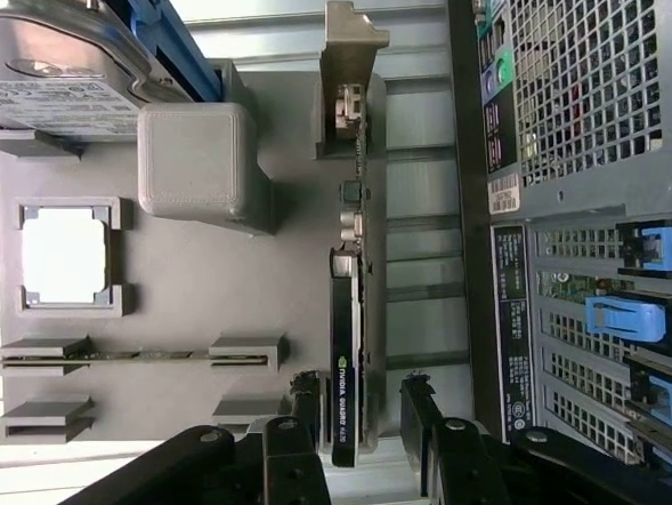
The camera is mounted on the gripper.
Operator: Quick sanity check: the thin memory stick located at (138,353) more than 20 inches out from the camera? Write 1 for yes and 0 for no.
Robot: 0
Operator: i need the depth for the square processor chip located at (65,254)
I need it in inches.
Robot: 9.3 inches.
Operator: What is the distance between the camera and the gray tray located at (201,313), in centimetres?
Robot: 25.3 centimetres.
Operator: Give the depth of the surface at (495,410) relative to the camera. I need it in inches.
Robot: 9.7 inches.
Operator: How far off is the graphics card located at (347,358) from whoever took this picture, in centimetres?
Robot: 18.0 centimetres.
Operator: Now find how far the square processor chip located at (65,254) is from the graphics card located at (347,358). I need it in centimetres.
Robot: 16.3 centimetres.
